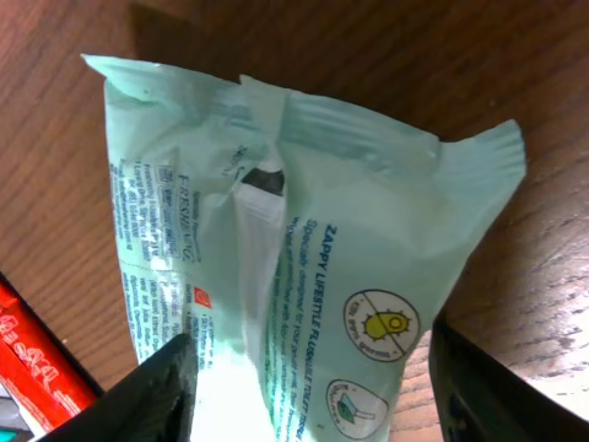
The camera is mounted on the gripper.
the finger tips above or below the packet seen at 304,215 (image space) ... below
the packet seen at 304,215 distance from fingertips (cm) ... 4
